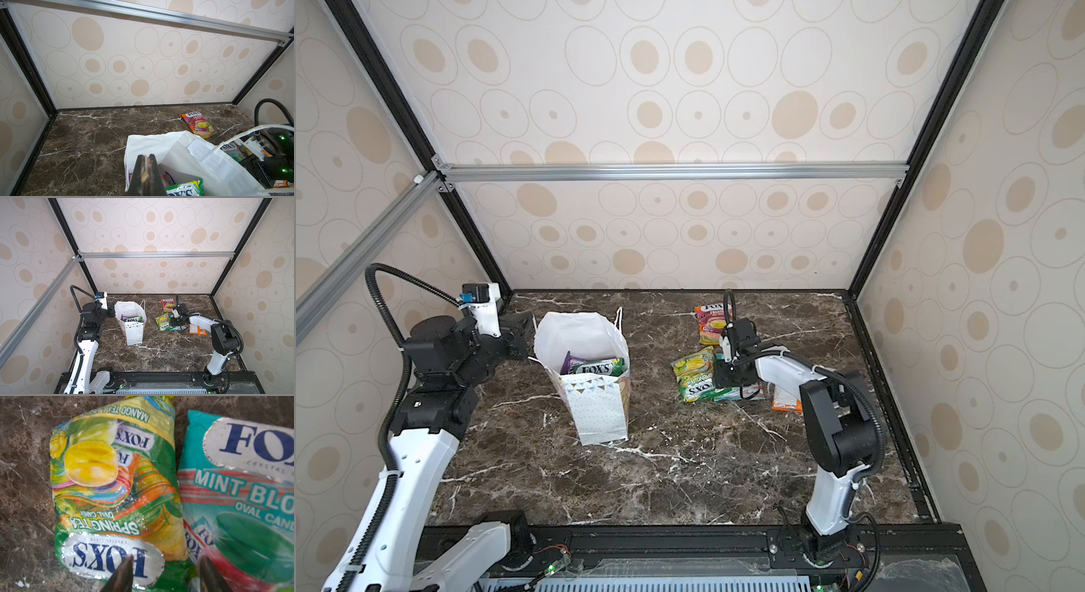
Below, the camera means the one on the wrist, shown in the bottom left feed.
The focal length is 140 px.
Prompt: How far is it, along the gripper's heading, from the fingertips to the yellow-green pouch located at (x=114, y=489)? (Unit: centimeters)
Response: 2.9 cm

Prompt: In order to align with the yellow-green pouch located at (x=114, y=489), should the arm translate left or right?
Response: left

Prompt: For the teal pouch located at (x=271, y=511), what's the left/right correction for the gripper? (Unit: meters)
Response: right by 0.063 m

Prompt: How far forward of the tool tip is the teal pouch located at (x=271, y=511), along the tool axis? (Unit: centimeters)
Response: 0.6 cm

